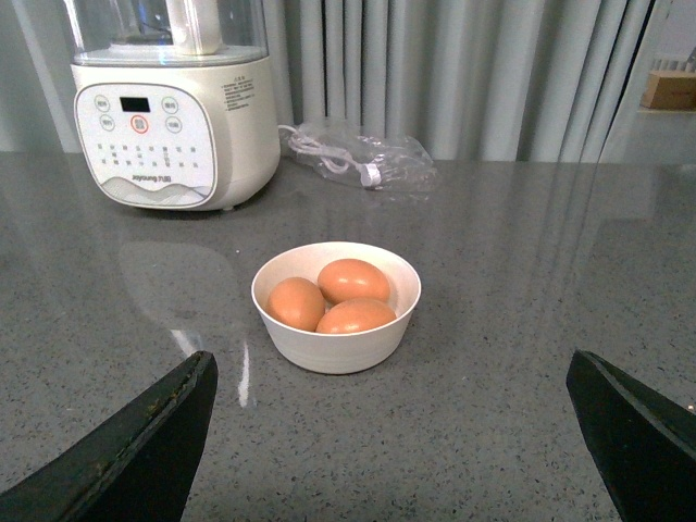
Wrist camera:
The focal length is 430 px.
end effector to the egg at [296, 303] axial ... 6.7 inches
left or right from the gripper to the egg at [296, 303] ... left
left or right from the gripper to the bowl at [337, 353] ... left
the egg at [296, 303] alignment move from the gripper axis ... 1.8 inches to the left and 4.1 inches down
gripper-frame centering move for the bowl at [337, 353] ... 0.6 inches to the left and 4.6 inches down
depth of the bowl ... 10.8 inches
